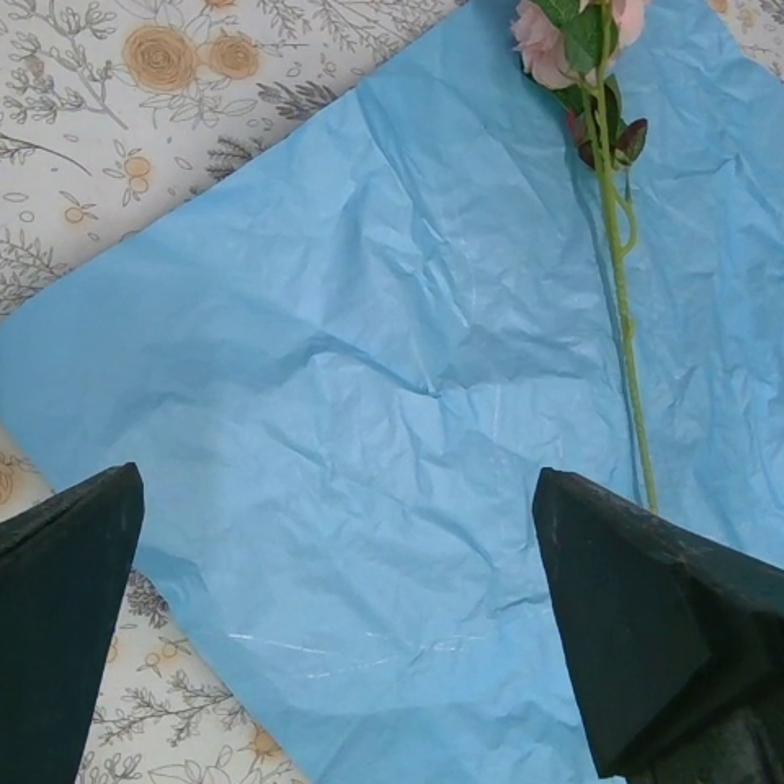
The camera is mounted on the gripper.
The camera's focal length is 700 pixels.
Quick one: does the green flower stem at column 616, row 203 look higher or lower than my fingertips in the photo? higher
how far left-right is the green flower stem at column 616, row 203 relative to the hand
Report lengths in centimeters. right by 17.1
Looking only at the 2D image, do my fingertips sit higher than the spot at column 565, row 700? yes
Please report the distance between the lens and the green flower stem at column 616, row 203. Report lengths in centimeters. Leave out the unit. 44.0
